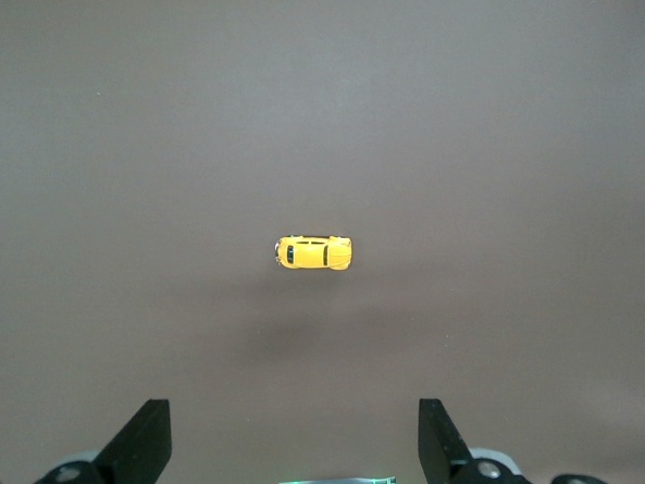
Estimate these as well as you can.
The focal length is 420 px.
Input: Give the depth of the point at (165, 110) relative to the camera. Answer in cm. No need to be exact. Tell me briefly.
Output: The distance between the lens and the point at (165, 110) is 59 centimetres.
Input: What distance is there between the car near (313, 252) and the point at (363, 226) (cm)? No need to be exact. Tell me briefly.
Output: The straight-line distance between the car near (313, 252) and the point at (363, 226) is 9 centimetres.
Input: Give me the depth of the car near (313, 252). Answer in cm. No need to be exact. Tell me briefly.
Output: The car near (313, 252) appears at a camera distance of 59 centimetres.
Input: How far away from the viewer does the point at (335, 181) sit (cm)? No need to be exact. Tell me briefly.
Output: Looking through the camera, the point at (335, 181) is about 61 centimetres away.
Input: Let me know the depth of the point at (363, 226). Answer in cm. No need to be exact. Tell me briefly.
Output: Relative to the camera, the point at (363, 226) sits at a depth of 62 centimetres.
